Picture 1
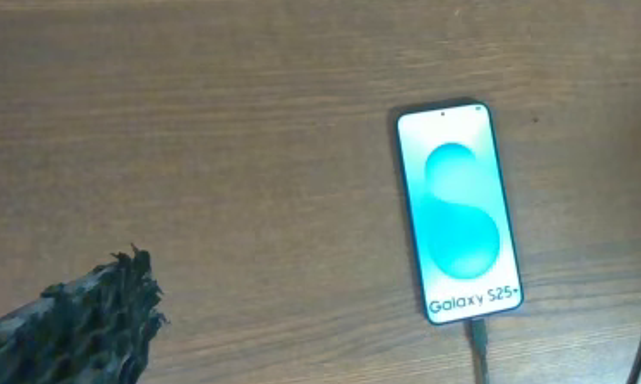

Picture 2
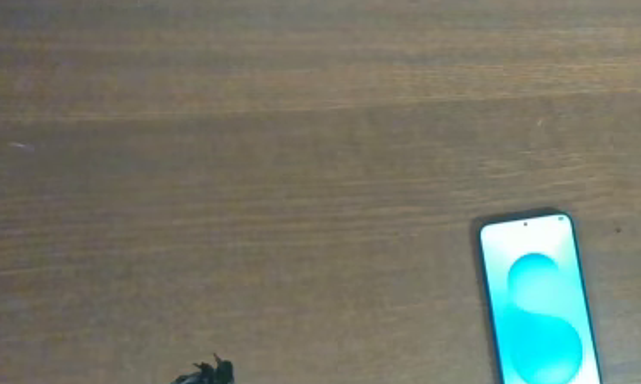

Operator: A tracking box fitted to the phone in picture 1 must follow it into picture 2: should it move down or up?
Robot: Down
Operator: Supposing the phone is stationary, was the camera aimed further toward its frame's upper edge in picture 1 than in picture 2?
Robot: No
